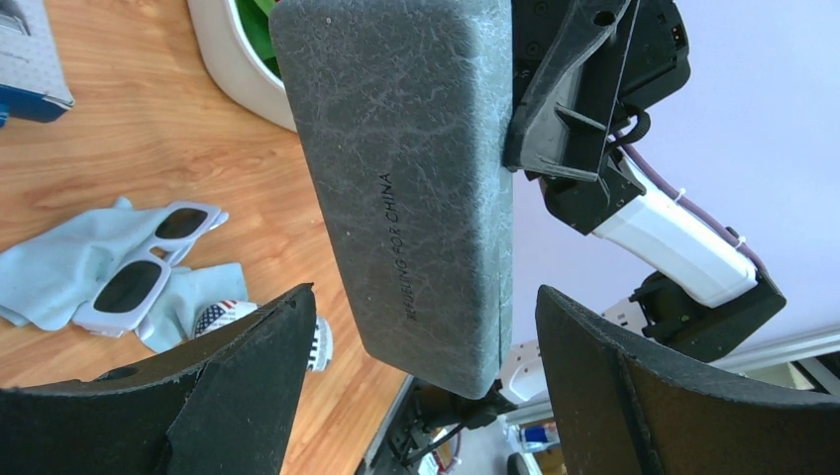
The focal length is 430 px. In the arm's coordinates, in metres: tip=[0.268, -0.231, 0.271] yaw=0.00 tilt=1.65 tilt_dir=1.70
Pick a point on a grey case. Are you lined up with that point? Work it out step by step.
Grey case: pixel (397, 69)
Going straight down, the gripper lands at: (423, 291)
Error right in the image ≈ -0.064 m
Error up in the image ≈ 0.013 m
Image right, in the arm's axes = (cos(yaw), sin(yaw)) = (cos(0.00), sin(0.00)) = (1.000, 0.000)
Image up, in the arm's axes = (-sin(yaw), cos(yaw)) = (0.000, 1.000)
Move = error right × image right + error up × image up = -0.064 × (1.000, 0.000) + 0.013 × (0.000, 1.000) = (-0.064, 0.013) m
Target = tip + move = (0.268, -0.231) + (-0.064, 0.013) = (0.204, -0.218) m
Length of the move = √((-0.064)² + 0.013²) = 0.065 m
Lined up (within 0.02 m)? 0.065 ≥ 0.02, so no
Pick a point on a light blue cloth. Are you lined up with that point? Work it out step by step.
Light blue cloth: pixel (199, 287)
Going straight down, the gripper lands at: (423, 291)
Error right in the image ≈ 0.030 m (measured in the arm's xy plane; from this camera angle, the point appears left of the landing spot)
Error up in the image ≈ 0.141 m
Image right, in the arm's axes = (cos(yaw), sin(yaw)) = (cos(0.00), sin(0.00)) = (1.000, 0.000)
Image up, in the arm's axes = (-sin(yaw), cos(yaw)) = (0.000, 1.000)
Move = error right × image right + error up × image up = 0.030 × (1.000, 0.000) + 0.141 × (0.000, 1.000) = (0.030, 0.141) m
Target = tip + move = (0.268, -0.231) + (0.030, 0.141) = (0.298, -0.090) m
Length of the move = √(0.030² + 0.141²) = 0.144 m
Lined up (within 0.02 m)? 0.144 ≥ 0.02, so no
